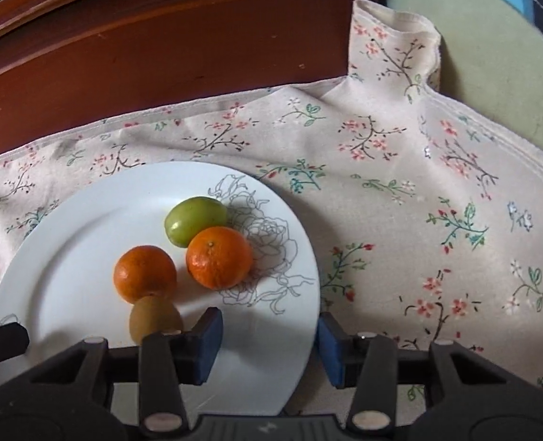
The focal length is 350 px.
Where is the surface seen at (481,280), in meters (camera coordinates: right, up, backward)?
(0.119, -0.032, -0.172)

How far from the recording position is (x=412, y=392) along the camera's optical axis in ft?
0.431

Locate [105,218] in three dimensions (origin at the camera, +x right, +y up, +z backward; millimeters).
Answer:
(-99, 2, -195)

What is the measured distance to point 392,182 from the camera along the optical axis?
227 millimetres

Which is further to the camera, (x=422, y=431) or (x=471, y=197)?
(x=471, y=197)

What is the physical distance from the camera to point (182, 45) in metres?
0.257

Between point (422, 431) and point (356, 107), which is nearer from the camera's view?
point (422, 431)

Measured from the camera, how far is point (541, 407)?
48mm

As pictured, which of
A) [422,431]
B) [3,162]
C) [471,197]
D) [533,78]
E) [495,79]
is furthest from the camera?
[3,162]

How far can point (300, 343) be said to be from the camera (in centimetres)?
13.2

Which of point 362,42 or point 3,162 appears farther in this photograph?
point 3,162

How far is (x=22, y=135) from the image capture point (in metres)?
0.288

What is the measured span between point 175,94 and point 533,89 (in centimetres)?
27.2

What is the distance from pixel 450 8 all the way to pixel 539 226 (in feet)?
0.447

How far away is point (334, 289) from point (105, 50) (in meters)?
0.255

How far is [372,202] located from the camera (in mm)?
210

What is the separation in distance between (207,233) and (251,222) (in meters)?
0.027

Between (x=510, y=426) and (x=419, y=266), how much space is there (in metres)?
0.144

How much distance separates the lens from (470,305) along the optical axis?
16.4cm

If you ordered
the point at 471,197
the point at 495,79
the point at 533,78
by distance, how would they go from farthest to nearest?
the point at 471,197 > the point at 495,79 > the point at 533,78

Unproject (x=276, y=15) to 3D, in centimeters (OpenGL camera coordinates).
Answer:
(0.5, 16.3, -24.7)

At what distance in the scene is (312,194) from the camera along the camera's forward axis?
217mm

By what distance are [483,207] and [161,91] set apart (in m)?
0.268
